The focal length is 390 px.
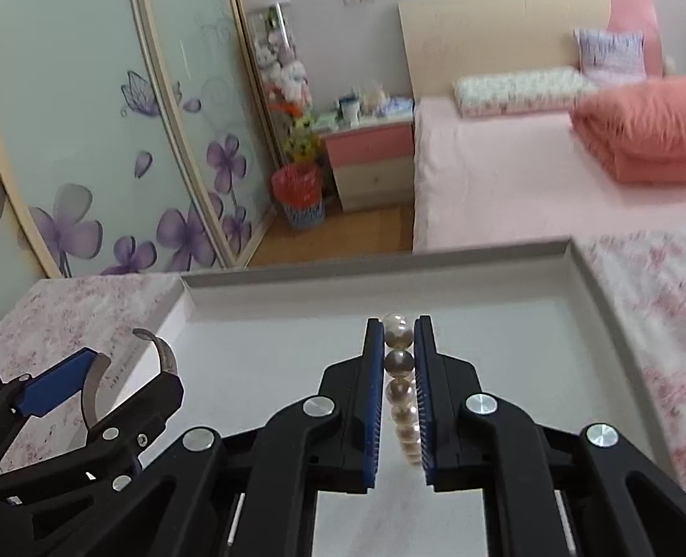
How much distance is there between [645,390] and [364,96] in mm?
2008

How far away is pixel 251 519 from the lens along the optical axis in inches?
2.01

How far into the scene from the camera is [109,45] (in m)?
1.000

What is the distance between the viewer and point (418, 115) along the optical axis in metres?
1.706

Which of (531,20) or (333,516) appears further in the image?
(531,20)

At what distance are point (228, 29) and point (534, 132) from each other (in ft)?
5.302

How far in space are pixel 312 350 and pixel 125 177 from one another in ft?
3.982

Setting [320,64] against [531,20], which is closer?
[531,20]

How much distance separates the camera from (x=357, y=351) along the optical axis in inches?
10.13

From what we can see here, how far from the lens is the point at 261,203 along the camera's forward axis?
2.081 meters

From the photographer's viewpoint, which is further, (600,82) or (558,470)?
(600,82)

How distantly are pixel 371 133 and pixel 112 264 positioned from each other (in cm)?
127.9

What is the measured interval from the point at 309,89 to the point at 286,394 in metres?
2.104

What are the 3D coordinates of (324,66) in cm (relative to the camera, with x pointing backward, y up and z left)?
(-192.2, 115.0, 13.1)

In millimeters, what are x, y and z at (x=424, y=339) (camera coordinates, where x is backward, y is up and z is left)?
(-106, -17, -22)

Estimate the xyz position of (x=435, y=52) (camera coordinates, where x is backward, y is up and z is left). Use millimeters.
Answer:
(-1705, 1142, -442)

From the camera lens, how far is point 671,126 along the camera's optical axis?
27.02 inches

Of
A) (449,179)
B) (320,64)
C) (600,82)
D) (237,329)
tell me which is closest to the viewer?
(237,329)

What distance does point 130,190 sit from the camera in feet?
3.902

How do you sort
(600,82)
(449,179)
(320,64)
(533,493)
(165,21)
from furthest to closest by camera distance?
(320,64) > (600,82) > (165,21) > (449,179) > (533,493)

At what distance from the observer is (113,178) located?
3.641 feet

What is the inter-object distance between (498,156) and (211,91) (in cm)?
131.2

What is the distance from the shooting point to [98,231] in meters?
1.044
